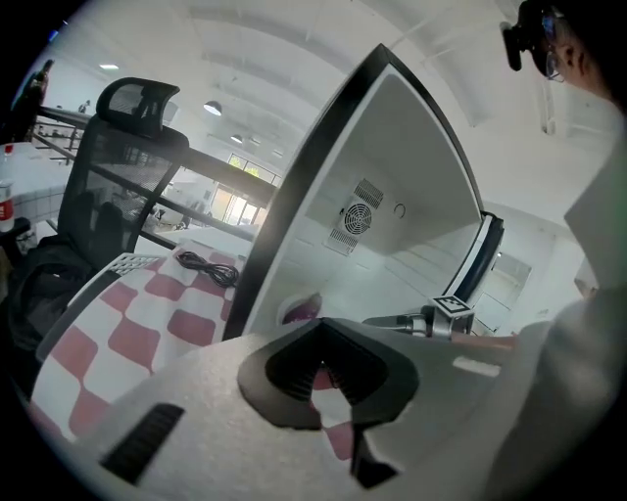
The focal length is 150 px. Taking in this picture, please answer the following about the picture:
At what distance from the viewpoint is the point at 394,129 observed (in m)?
0.18

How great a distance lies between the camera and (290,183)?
12.0 cm

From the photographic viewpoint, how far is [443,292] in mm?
291

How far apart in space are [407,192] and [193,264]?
618 mm

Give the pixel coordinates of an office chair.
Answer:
[118, 157]

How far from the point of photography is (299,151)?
114mm

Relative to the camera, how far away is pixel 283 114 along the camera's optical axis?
2.78 metres

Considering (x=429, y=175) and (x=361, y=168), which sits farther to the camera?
(x=361, y=168)

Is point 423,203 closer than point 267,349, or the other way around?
point 267,349

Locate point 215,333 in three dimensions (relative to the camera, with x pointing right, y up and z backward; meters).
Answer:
(-0.196, -0.165, -0.234)

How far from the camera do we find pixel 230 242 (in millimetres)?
597

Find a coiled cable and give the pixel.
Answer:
[208, 266]

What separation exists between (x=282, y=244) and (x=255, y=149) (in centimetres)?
450.7

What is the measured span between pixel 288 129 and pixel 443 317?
450.8 centimetres

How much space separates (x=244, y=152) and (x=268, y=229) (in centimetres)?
448.9

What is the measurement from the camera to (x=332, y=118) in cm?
10.5

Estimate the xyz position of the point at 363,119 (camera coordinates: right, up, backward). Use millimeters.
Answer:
(76, 205, -183)

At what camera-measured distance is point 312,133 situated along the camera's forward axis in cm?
10.8

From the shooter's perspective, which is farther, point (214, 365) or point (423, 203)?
point (423, 203)
